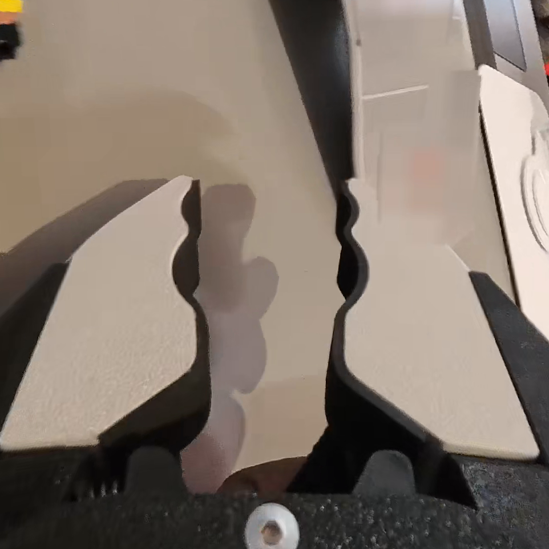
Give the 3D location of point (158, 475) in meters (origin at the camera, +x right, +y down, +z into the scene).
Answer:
(-0.015, 0.024, 0.062)

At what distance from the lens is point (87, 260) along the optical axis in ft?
0.308

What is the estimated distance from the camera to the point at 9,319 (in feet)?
0.268

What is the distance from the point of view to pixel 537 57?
461mm

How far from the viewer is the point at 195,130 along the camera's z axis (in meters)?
0.160

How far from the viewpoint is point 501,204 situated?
33.1 cm

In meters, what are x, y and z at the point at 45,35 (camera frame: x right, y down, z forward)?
(-0.067, -0.072, 0.126)

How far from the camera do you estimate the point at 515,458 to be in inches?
2.61

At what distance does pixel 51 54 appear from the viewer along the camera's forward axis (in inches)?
4.98

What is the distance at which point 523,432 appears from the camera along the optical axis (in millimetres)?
69

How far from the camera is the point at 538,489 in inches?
2.49

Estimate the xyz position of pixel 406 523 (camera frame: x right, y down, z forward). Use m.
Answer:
(0.015, 0.027, 0.056)
